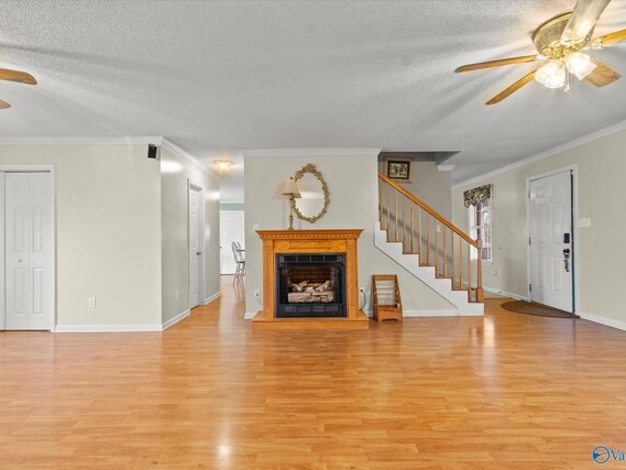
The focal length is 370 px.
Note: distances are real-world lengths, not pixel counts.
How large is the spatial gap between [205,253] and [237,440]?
187 inches

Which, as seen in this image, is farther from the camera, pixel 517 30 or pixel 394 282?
pixel 394 282

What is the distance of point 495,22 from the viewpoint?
220 cm

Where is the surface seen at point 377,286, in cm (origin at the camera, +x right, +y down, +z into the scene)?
(92, 74, 532)

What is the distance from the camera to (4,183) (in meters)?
4.53

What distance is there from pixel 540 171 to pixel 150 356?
605 centimetres

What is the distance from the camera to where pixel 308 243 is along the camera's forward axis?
15.9 ft

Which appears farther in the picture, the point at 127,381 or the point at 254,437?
the point at 127,381

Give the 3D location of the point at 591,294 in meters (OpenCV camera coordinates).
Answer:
(3.64, 0.78, 4.93)

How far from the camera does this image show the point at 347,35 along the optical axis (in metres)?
2.34

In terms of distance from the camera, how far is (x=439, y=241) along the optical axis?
21.1ft

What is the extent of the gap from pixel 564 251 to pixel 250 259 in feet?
14.7

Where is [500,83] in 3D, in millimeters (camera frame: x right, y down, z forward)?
(1538, -1250, 3089)

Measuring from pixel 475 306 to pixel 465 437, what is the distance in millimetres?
3549

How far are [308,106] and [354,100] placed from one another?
444 mm

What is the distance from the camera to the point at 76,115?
3705 millimetres

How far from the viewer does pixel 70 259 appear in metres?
4.51

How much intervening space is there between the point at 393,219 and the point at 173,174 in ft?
11.1

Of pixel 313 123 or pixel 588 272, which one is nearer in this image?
pixel 313 123

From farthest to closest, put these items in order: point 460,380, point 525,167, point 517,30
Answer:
point 525,167 > point 460,380 > point 517,30

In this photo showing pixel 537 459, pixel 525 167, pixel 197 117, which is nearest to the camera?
pixel 537 459

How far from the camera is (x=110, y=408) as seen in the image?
2.43 meters

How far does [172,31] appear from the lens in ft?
7.41
